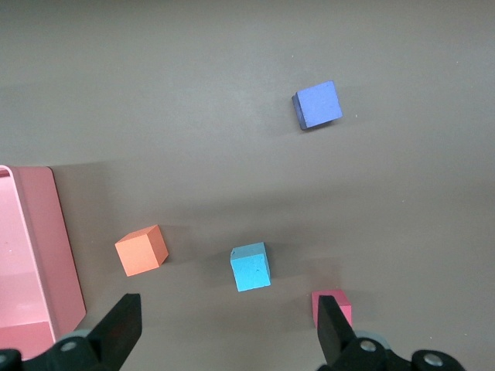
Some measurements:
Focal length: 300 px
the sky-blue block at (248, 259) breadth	6.0 cm
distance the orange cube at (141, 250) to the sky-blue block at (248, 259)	18.1 cm
